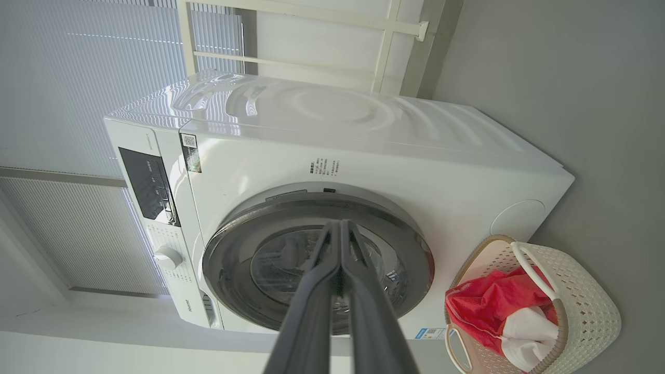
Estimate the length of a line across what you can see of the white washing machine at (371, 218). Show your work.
True size ~ 77.9 cm
Opposite edges: (129, 189), (528, 238)
Size in pixels = sqrt((528 - 129)**2 + (238 - 189)**2) = 402 px
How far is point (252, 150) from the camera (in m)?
0.404
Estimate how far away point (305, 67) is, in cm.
116.5
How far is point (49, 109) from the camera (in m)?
1.211
